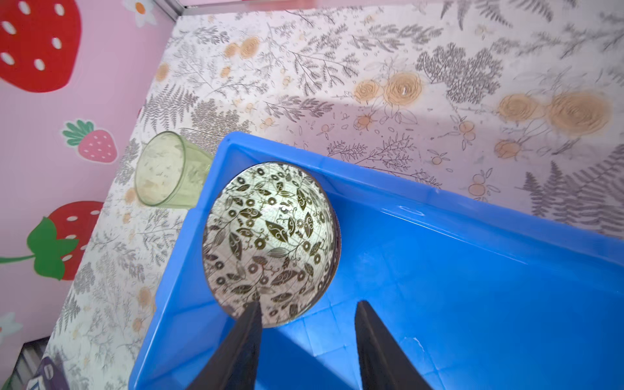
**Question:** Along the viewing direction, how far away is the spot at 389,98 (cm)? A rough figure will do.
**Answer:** 26

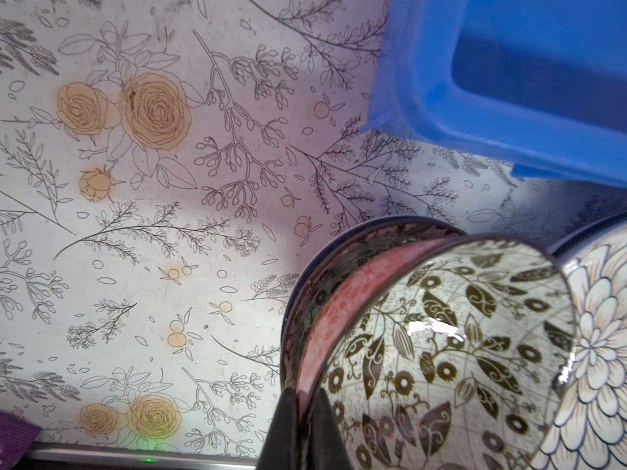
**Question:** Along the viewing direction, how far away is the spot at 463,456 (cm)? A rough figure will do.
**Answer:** 13

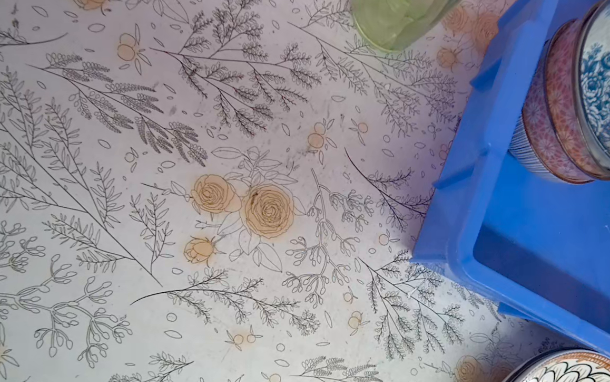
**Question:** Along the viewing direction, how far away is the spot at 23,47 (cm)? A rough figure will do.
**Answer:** 28

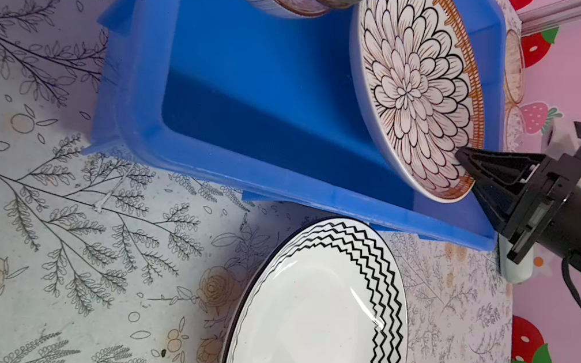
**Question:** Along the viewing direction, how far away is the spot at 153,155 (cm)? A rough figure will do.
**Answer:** 15

